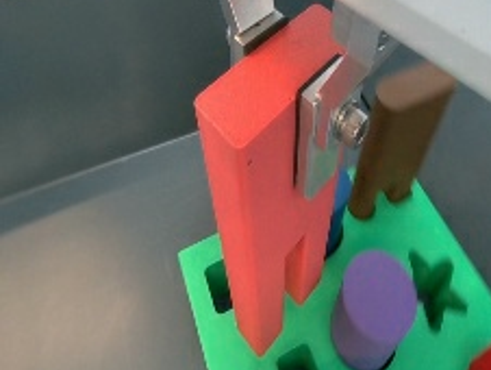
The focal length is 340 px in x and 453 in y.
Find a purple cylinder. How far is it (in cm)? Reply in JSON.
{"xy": [374, 310], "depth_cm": 22.0}
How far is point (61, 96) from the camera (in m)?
0.34
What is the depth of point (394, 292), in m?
0.23
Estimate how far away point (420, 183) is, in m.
0.38
